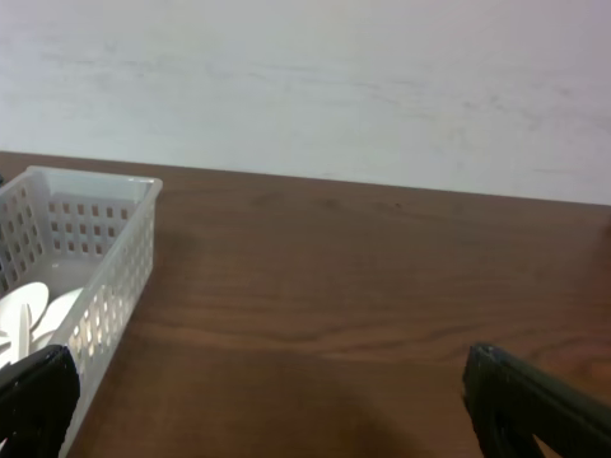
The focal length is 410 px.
Measure how far the white basket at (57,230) is from the gripper's fingertips. Answer in cm. No need to be exact. Tell me briefly.
Answer: The fingertips are 35 cm from the white basket.
Measure how far the spoon at (1,319) is from the gripper's fingertips. Answer in cm. No need to be exact. Tell me briefly.
Answer: The fingertips are 29 cm from the spoon at (1,319).
